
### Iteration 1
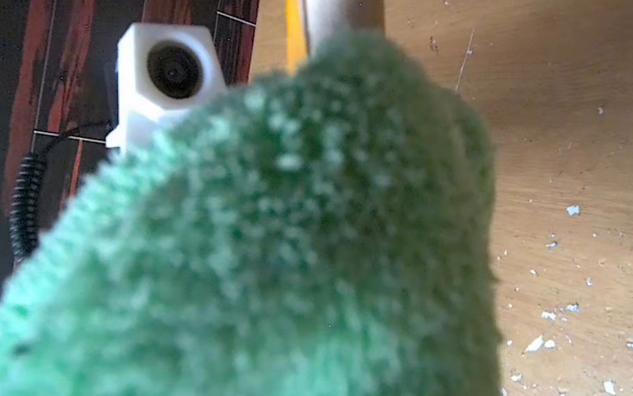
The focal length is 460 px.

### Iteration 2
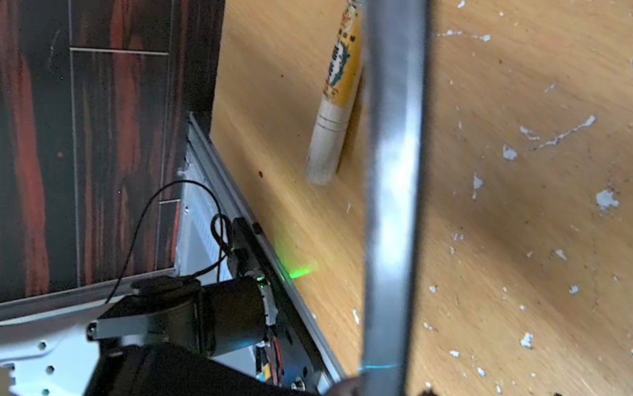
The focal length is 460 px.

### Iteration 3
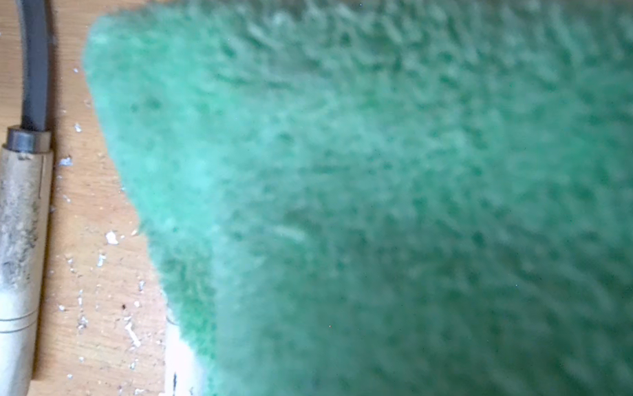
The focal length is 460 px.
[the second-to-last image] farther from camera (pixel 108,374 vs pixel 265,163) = pixel 265,163
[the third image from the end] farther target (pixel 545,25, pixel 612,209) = pixel 545,25
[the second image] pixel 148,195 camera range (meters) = 0.729
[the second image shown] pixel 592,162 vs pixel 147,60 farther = pixel 147,60
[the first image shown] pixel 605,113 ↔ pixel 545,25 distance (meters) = 0.074
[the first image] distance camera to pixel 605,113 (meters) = 0.257
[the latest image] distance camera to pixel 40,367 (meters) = 0.271
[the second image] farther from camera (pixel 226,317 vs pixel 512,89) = pixel 226,317
